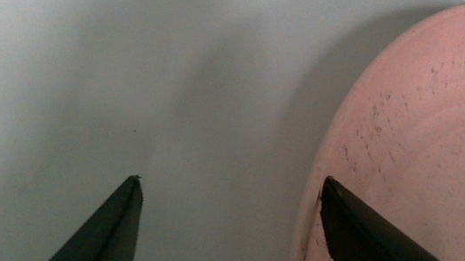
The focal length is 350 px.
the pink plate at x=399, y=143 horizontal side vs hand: Right
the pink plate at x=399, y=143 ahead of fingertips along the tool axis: 2.8 cm
